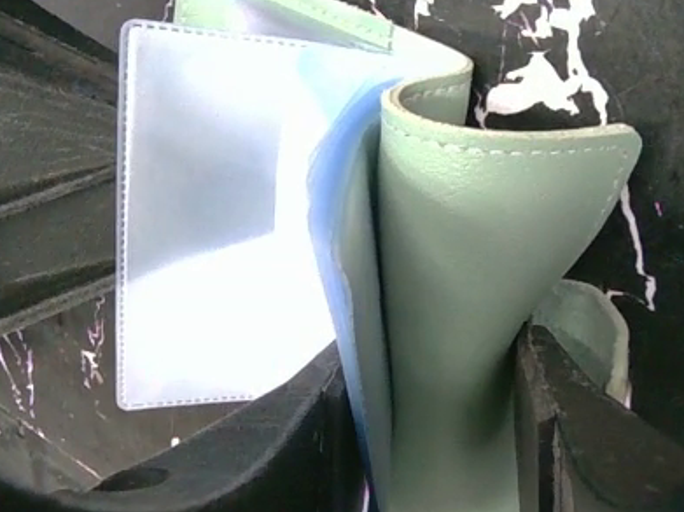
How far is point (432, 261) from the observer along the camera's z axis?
125mm

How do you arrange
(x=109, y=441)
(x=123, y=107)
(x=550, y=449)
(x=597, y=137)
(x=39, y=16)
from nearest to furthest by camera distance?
(x=550, y=449), (x=597, y=137), (x=123, y=107), (x=39, y=16), (x=109, y=441)

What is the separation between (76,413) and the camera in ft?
0.970

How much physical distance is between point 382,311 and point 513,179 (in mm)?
34

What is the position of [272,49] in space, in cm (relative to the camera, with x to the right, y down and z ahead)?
(-1.1, -3.6, 13.5)

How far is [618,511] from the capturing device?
57mm

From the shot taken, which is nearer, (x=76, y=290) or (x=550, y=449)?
(x=550, y=449)

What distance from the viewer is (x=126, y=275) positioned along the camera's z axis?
149 mm

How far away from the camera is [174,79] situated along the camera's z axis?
0.134 meters

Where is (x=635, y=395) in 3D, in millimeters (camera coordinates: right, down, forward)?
(59, 28, 145)

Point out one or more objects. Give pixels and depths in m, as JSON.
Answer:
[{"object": "small grey-green folding card holder", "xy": [448, 261], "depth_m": 0.124}]

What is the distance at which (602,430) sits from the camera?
86mm

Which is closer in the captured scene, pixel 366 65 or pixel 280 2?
pixel 366 65

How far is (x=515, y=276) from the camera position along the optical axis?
0.125 m

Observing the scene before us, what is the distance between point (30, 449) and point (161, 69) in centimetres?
25.0

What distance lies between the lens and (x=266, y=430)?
9.4cm

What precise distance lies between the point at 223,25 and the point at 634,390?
122 millimetres

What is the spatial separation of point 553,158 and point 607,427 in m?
0.045
